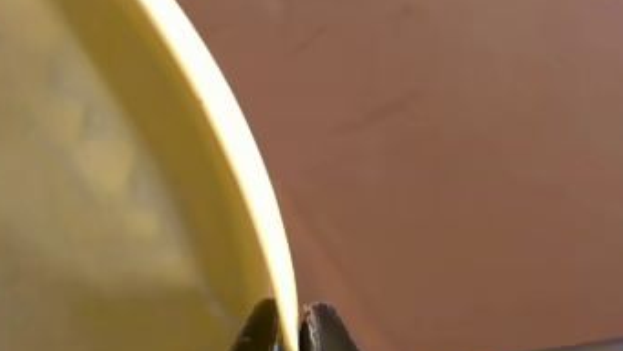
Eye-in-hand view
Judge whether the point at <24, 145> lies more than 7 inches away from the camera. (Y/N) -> N
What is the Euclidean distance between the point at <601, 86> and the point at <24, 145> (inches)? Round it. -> 26
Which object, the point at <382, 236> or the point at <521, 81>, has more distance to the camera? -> point at <382, 236>
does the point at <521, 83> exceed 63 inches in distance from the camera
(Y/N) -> N
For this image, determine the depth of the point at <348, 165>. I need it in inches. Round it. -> 30
